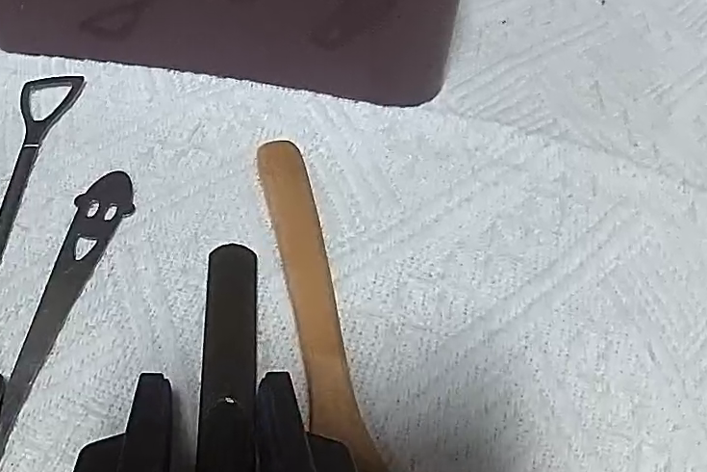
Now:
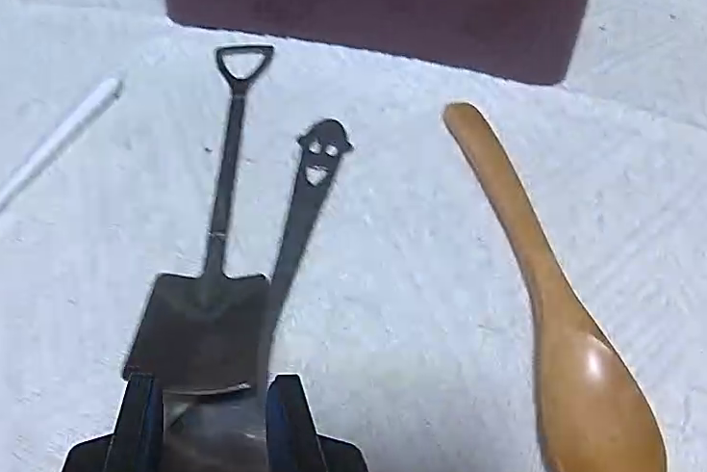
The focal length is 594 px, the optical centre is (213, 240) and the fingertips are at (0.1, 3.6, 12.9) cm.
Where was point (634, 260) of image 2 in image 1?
[478, 355]
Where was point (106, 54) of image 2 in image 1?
out of view
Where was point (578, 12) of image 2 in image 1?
[448, 8]
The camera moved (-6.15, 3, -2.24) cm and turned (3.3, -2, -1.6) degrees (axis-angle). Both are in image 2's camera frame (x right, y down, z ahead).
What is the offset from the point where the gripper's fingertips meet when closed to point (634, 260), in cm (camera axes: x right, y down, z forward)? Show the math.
In image 1: (478, 355)
Lens distortion: noticeable, but triangulation still works here
Corrected for the turn = (478, 355) rotated by (-3.3, 2, 1.6) degrees = (503, 401)
Parallax in y = 401 − 260 = 141 px
Pixels from centre = 401 − 240 = 161 px
Depth = (focal length × move down − pixels from centre × move ahead) ÷ parallax = (594 × 3 − 161 × (-2.24)) ÷ 141 = (1782 − (-360.64)) ÷ 141 = 2142.64 ÷ 141 = 15.2 cm
Right of the camera ≈ 13.2 cm
Down from the camera ≈ 0.6 cm
Offset = (right, down, depth) − fingertips = (13.2, 0.6, 15.2) − (0.1, 3.6, 12.9) = (13.1, -3.0, 2.3) cm
If I closed now, would that point be between the fingertips? no
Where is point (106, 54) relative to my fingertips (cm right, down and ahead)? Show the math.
In image 1: out of view, so can't triangulate
Depth by eye ≈ 24.5 cm
Right of the camera ≈ -4.6 cm
Down from the camera ≈ -8.0 cm
Offset = (right, down, depth) − fingertips = (-4.6, -8.0, 24.5) − (0.1, 3.6, 12.9) = (-4.7, -11.6, 11.6) cm
If I closed now, would that point be between the fingertips? no
